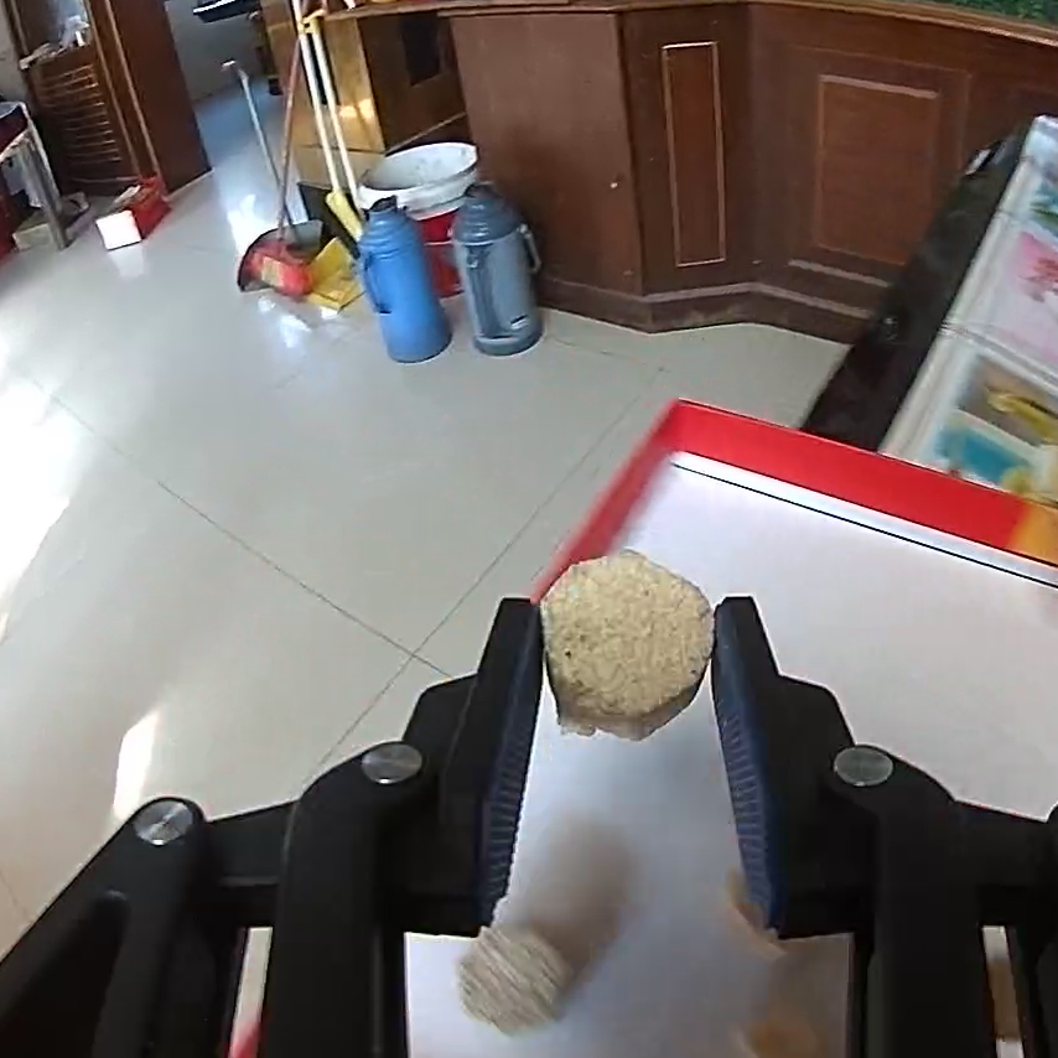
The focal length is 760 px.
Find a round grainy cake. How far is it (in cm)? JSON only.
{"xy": [626, 623], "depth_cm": 11.4}
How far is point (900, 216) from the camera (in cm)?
135.1
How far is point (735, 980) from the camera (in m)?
0.144
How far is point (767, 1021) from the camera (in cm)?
13.5
